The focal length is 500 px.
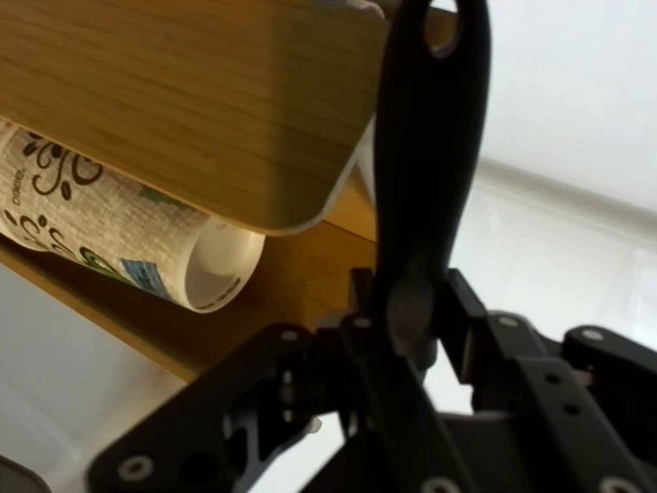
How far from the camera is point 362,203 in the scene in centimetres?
22.2

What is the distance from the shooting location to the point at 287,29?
19.1cm

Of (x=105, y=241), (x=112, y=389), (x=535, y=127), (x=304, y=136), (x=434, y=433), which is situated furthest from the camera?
(x=112, y=389)

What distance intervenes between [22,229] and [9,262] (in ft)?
0.128

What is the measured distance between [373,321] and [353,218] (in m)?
0.125

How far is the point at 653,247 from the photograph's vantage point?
796 mm

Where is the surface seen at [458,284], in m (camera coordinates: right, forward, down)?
(0.039, 0.154, 0.012)

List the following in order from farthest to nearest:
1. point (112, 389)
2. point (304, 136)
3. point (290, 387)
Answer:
point (112, 389), point (304, 136), point (290, 387)

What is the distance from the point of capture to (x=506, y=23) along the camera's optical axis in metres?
0.711

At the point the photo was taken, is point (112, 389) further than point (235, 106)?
Yes

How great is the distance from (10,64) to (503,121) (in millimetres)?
740

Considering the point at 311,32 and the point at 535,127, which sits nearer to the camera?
the point at 311,32

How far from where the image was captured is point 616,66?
68.9 centimetres

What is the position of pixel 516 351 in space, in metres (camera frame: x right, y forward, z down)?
(0.042, 0.115, 0.024)

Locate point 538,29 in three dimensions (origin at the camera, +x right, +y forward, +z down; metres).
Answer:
(0.287, 0.700, -0.297)

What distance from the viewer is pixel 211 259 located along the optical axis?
0.776 ft

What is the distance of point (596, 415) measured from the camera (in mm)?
88

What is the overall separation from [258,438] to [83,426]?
109.2 centimetres

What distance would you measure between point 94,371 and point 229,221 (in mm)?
1008

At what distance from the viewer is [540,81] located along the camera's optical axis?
0.746 metres

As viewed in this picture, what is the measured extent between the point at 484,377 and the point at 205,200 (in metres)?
0.107

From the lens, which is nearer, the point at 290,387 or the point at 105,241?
the point at 290,387

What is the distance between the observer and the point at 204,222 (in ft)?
0.683
